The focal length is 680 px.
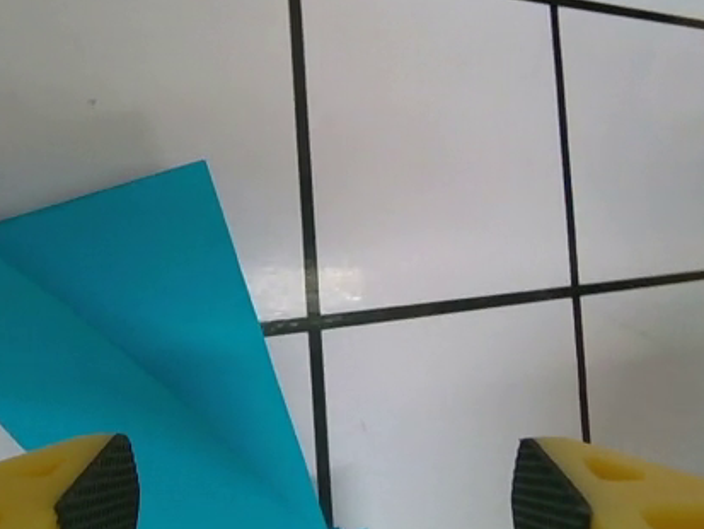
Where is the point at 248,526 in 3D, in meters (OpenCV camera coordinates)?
(-0.026, 0.065, 0.170)

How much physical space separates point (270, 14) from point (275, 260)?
66mm

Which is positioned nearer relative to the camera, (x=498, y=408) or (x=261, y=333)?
(x=261, y=333)

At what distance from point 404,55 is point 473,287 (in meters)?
0.07

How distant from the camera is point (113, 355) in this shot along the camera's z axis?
6.03 inches

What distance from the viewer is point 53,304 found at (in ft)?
0.48

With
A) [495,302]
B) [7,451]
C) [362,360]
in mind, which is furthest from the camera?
[495,302]

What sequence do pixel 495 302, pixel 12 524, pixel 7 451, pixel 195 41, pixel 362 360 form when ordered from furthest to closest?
pixel 495 302 > pixel 362 360 > pixel 195 41 > pixel 7 451 > pixel 12 524

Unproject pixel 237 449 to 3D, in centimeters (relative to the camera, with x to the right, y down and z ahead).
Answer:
(-2.8, 4.6, 16.9)

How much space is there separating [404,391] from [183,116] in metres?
0.10

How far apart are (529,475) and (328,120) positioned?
4.68 inches

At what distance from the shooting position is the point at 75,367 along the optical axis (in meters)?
0.15

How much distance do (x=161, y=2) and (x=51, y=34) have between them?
2.8 centimetres

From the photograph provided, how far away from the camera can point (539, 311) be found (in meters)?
0.23

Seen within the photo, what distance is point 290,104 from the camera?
179mm

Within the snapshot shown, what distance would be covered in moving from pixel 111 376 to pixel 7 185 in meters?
0.05

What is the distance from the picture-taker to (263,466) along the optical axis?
0.564 feet

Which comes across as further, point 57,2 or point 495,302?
point 495,302

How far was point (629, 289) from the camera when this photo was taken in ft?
0.81

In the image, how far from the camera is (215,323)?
165mm

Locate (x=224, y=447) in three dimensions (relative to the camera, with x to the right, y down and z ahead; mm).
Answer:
(-31, 45, 166)

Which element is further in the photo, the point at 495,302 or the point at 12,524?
the point at 495,302

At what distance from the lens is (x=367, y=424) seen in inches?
7.52
